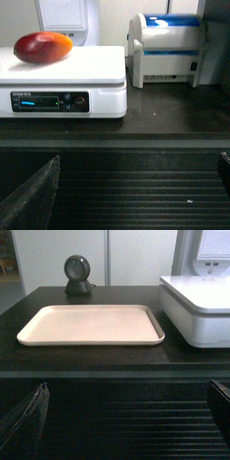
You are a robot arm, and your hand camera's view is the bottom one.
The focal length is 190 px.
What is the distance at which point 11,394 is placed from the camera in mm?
350

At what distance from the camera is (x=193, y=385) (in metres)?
0.34

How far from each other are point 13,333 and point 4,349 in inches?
2.86

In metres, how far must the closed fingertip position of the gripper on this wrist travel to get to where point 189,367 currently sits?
0.26

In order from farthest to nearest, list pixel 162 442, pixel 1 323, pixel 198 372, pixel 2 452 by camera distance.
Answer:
1. pixel 1 323
2. pixel 162 442
3. pixel 198 372
4. pixel 2 452

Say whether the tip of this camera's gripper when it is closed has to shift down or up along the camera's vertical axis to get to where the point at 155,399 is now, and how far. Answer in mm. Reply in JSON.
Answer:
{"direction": "down", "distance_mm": 75}

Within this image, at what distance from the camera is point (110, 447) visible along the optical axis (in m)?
0.41

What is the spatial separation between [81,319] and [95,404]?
9.38 inches

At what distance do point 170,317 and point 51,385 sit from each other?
0.981 feet

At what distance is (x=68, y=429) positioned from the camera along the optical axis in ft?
1.24

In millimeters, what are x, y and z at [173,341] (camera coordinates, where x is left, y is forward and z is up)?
(-117, 394, 7)

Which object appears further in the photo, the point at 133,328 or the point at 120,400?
the point at 133,328

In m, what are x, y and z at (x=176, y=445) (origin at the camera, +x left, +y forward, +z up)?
(-0.131, 0.413, -0.217)

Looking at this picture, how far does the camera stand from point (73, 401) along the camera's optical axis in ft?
1.15

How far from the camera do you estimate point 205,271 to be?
61.4cm

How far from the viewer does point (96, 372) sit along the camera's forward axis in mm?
337

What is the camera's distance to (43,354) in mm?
353

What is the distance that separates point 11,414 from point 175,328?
0.42 m

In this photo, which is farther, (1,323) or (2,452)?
(1,323)

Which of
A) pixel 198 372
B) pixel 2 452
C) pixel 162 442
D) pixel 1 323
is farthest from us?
pixel 1 323

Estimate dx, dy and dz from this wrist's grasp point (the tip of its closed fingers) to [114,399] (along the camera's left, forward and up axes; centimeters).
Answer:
(0.7, 24.9, -7.3)

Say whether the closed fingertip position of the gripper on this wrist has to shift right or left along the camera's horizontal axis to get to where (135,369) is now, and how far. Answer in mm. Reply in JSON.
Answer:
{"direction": "right", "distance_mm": 29}

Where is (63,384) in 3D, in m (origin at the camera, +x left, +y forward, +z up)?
(0.091, 0.336, -0.070)

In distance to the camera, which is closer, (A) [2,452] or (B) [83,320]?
(A) [2,452]

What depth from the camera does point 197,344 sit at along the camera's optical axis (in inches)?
13.27

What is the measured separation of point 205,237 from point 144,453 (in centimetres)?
58.1

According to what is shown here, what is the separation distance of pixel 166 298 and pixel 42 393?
449mm
